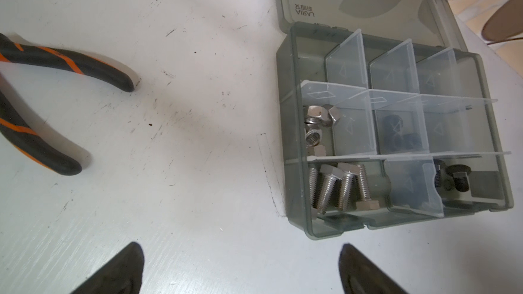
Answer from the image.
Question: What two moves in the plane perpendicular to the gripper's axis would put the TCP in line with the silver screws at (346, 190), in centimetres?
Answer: right by 11.7 centimetres, down by 5.7 centimetres

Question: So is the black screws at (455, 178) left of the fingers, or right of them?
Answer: right

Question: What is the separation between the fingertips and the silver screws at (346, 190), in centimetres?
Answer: 17.3 centimetres

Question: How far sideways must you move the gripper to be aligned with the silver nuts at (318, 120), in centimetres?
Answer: right by 8.2 centimetres

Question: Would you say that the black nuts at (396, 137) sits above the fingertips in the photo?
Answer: yes

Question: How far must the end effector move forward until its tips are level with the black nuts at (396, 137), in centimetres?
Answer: 15.6 centimetres

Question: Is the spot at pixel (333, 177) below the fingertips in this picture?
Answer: no

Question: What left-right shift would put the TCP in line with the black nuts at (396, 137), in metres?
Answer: right by 0.189 metres

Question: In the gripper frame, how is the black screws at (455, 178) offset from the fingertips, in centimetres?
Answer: right by 30.3 centimetres, down by 8.0 centimetres, forward by 16.6 centimetres

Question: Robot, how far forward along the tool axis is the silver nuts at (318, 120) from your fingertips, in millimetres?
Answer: 139 millimetres

